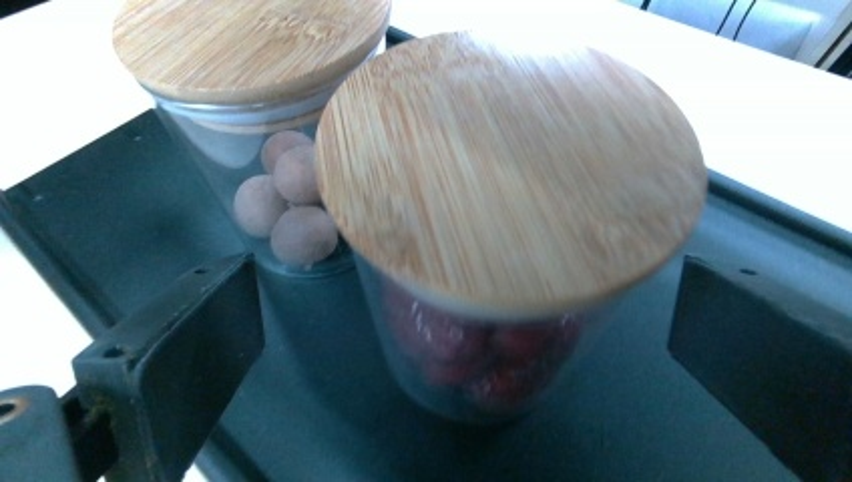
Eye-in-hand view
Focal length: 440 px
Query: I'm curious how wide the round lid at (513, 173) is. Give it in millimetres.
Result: 63
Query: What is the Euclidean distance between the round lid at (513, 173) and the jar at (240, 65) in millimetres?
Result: 65
